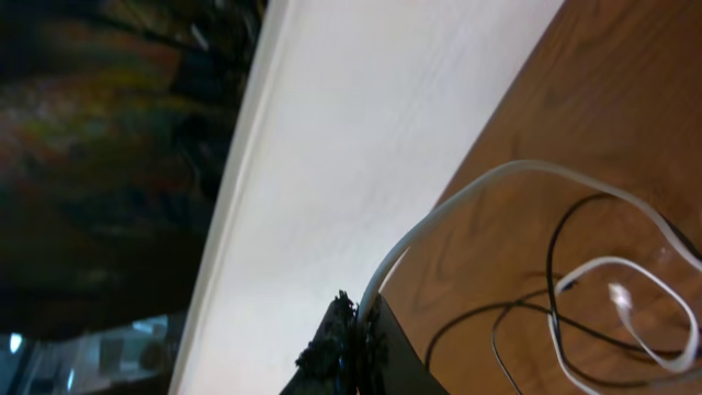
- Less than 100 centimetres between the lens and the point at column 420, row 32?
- Yep.
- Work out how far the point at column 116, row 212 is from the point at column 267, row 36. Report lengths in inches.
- 55.3 inches.
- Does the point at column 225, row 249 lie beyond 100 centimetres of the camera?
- Nope.
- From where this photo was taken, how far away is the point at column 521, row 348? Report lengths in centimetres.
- 48.2 centimetres.
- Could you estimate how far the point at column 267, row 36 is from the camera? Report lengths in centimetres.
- 44.6 centimetres.
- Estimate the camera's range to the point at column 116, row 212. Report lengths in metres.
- 1.506 metres.
